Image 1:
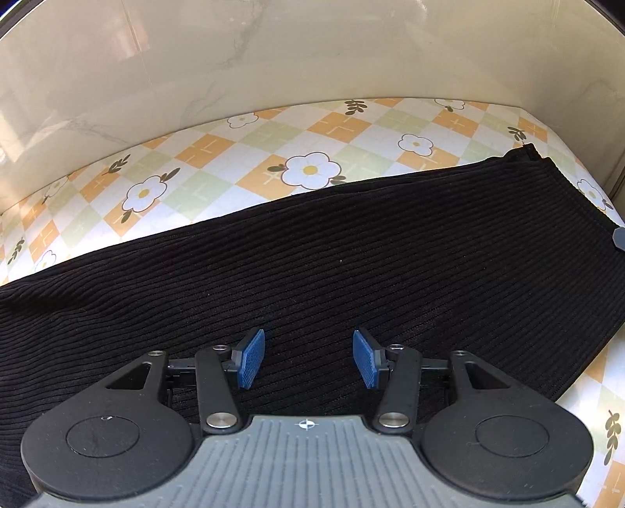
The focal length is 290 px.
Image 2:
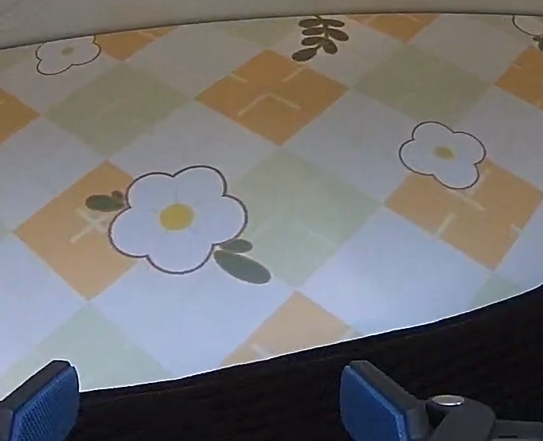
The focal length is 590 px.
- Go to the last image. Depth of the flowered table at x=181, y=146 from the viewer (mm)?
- 257mm.
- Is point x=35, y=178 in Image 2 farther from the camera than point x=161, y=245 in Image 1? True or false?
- True.
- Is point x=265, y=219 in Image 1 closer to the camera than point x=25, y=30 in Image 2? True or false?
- True.
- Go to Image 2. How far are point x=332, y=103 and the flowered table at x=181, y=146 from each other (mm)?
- 73mm.
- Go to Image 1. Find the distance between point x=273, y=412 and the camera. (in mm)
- 130mm.
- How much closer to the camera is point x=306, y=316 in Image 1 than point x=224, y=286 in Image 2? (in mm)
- 58mm.
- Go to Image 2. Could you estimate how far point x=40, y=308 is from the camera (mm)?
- 207mm.
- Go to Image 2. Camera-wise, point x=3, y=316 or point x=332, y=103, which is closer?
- Point x=3, y=316.
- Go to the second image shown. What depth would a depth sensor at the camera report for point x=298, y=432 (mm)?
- 167mm.
